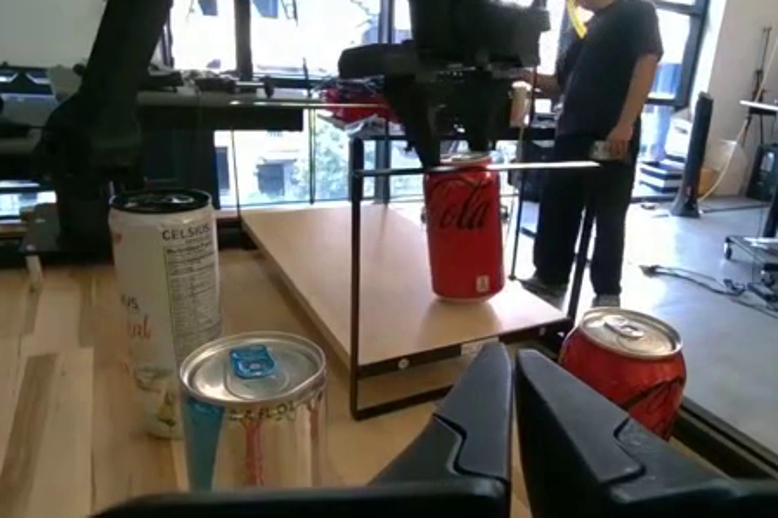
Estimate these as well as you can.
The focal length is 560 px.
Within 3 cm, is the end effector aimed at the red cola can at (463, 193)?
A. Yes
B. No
B. No
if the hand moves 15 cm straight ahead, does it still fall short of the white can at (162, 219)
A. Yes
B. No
A. Yes
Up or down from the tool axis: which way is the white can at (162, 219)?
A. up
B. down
B. down
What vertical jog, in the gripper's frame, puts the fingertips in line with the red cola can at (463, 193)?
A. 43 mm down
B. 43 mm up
A. 43 mm down
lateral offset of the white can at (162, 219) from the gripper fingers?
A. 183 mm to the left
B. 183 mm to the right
A. 183 mm to the left
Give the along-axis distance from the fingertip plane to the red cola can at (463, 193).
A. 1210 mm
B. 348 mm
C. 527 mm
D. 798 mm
B. 348 mm
